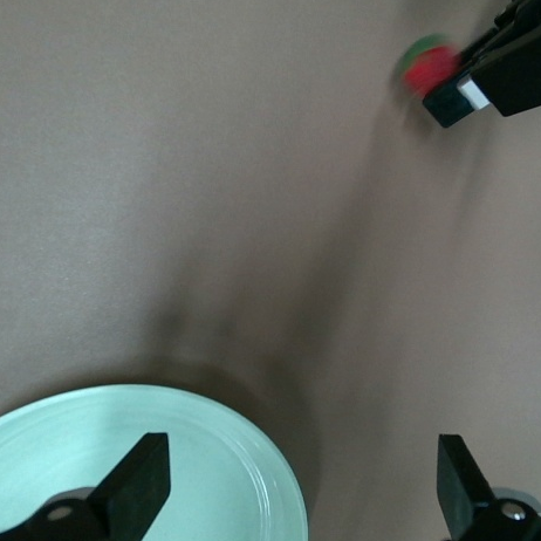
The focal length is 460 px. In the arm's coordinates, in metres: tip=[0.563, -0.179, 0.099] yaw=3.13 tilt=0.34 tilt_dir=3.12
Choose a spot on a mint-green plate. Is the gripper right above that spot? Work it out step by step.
Mint-green plate: pixel (234, 495)
Going straight down, the gripper lands at: (256, 364)
Offset right in the picture ≈ -0.016 m
Offset up in the picture ≈ -0.074 m
Picture right, in the arm's axes = (cos(yaw), sin(yaw)) = (cos(3.13), sin(3.13)) = (-1.000, 0.012)
Picture up, in the arm's axes = (-sin(yaw), cos(yaw)) = (-0.012, -1.000)
Move = offset right × picture right + offset up × picture up = -0.016 × (-1.000, 0.012) + (-0.074) × (-0.012, -1.000) = (0.017, 0.074) m
Goal = tip + move = (0.563, -0.179) + (0.017, 0.074) = (0.580, -0.105) m
Length of the move = √(0.017² + 0.074²) = 0.076 m
Lined up (within 0.02 m)? 0.076 ≥ 0.02, so no
